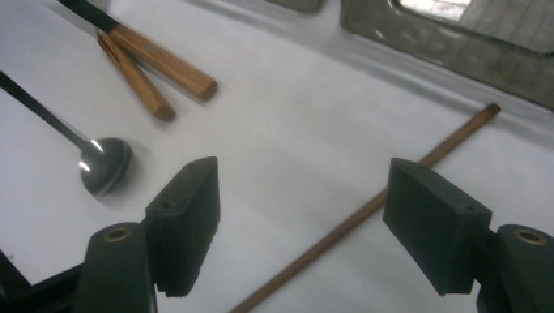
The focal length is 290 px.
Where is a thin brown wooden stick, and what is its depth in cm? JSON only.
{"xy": [484, 116], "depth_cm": 15.9}
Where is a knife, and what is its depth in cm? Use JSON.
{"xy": [174, 68], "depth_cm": 19.2}
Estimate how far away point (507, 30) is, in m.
0.14
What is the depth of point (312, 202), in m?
0.15
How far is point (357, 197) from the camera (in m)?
0.15
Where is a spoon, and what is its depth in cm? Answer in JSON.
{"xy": [106, 153], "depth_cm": 16.9}
